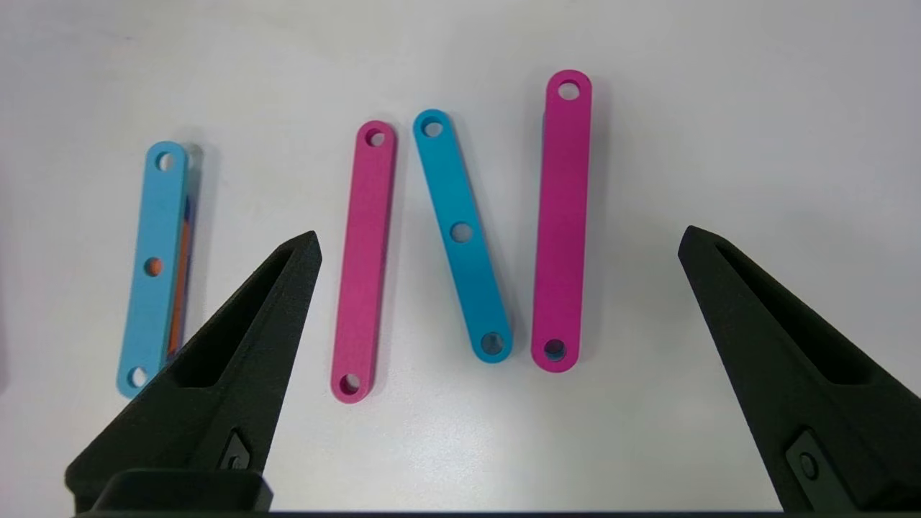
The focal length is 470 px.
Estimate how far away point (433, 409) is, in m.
0.206
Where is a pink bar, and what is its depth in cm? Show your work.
Location: (372, 170)
Edges: (349, 403), (378, 121)
Size in pixels = √((378 - 349)² + (403 - 121)²) = 283 px
Real size ≈ 12.8 cm
Distance from the camera = focal length × real size / size in pixels = 470 × 12.8 / 283 = 21.3 cm
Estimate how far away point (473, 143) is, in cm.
21.8
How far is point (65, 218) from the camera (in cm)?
23.4
